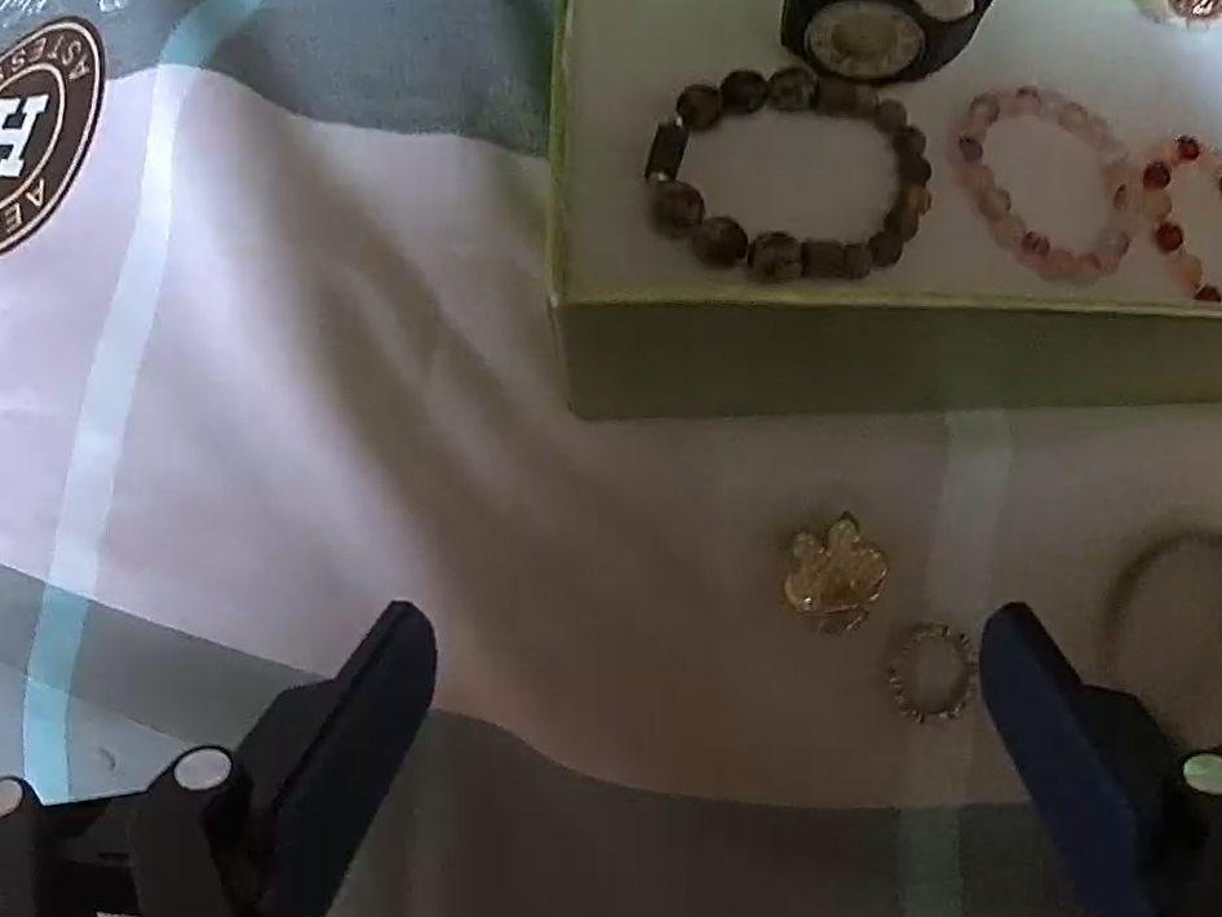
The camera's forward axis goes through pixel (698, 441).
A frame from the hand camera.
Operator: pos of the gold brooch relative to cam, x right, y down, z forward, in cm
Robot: (2.8, 3.7, 16.0)
